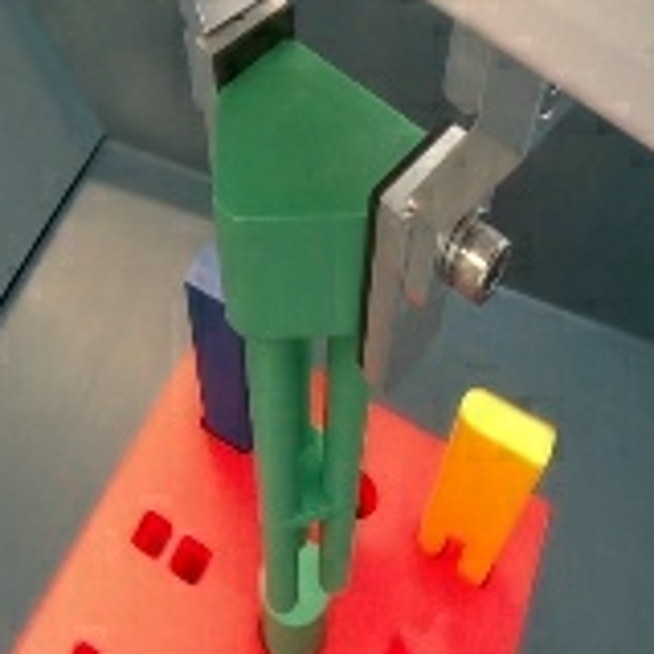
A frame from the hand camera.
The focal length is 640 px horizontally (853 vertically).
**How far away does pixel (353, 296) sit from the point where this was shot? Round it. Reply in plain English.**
Roughly 0.13 meters from the viewpoint.

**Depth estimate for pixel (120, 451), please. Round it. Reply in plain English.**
The depth is 0.42 meters.

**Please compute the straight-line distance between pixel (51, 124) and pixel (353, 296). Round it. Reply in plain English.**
Approximately 0.47 meters.

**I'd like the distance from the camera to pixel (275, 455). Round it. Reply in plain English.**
The camera is 0.18 meters from pixel (275, 455).

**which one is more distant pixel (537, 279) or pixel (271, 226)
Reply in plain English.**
Pixel (537, 279) is farther.

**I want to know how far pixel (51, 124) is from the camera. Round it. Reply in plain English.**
Estimated at 0.53 meters.

